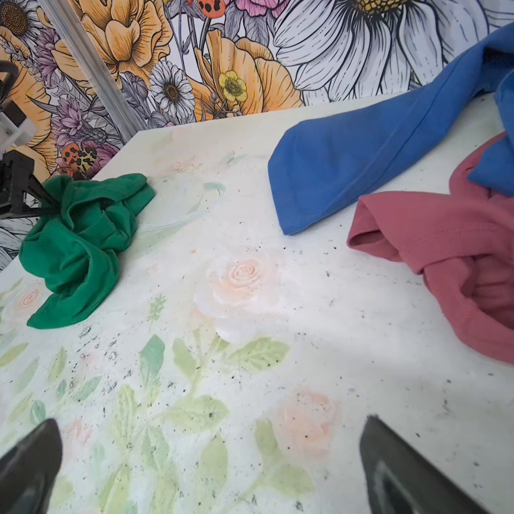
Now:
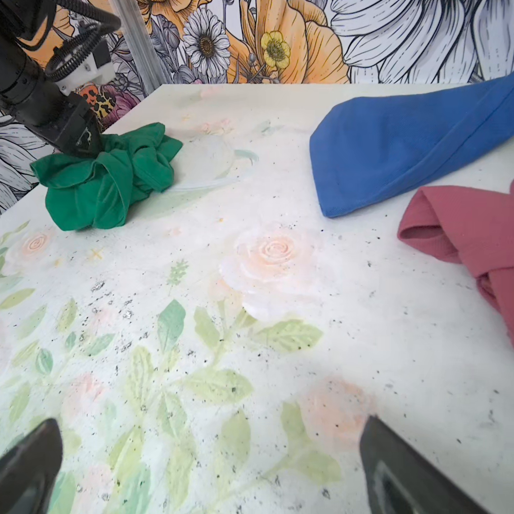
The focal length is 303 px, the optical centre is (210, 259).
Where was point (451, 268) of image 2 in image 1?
[401, 267]
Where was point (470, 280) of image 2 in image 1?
[418, 276]
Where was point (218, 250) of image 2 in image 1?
[192, 281]
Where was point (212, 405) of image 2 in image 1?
[191, 433]
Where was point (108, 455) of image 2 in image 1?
[98, 498]
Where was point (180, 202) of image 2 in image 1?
[157, 240]
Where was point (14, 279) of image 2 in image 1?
[9, 336]
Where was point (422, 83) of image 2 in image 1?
[367, 96]
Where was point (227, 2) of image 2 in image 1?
[183, 53]
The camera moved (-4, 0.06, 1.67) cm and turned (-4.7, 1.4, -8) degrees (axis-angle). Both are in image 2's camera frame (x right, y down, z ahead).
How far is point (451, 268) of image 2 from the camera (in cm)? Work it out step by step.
In image 1: (401, 267)
Lens distortion: small
With the camera's turn undone = (401, 267) rotated by (4.7, -1.4, 8) degrees = (389, 268)
Parallax in x = 389 - 451 = -62 px
Pixels from centre = 389 - 210 = 179 px
Depth = (focal length * move right - pixels from centre * move ahead) / parallax = (303 * (-4) - 179 * 1.67) / (-62) = (-1212 - 298.93) / (-62) = -1510.93 / (-62) = 24.4 cm
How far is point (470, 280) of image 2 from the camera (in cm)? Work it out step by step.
In image 1: (418, 276)
Lens distortion: small
With the camera's turn undone = (418, 276) rotated by (4.7, -1.4, 8) degrees = (404, 279)
Parallax in x = 404 - 470 = -66 px
Pixels from centre = 404 - 210 = 194 px
Depth = (focal length * move right - pixels from centre * move ahead) / parallax = (303 * (-4) - 194 * 1.67) / (-66) = (-1212 - 323.98) / (-66) = -1535.98 / (-66) = 23.3 cm
